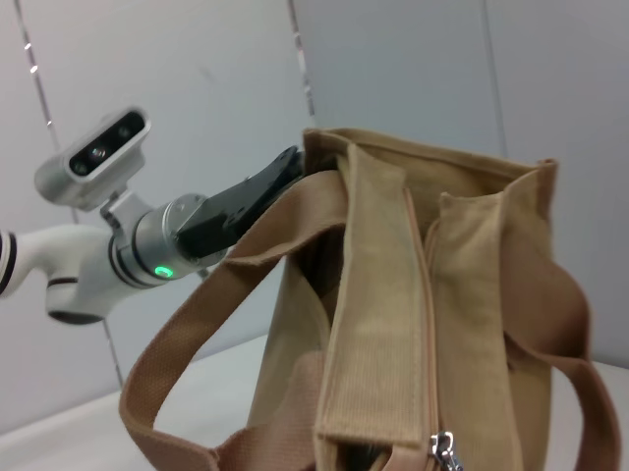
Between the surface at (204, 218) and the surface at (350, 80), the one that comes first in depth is the surface at (204, 218).
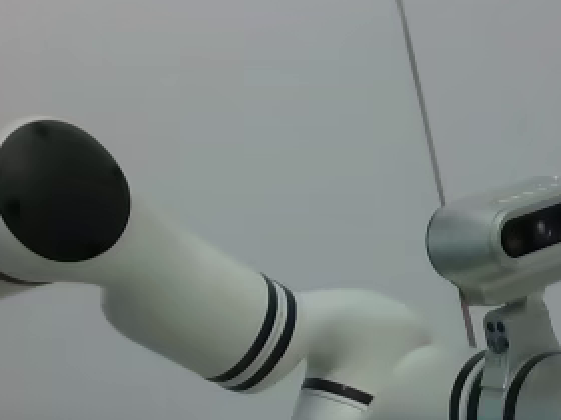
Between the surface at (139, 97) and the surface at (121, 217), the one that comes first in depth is the surface at (121, 217).
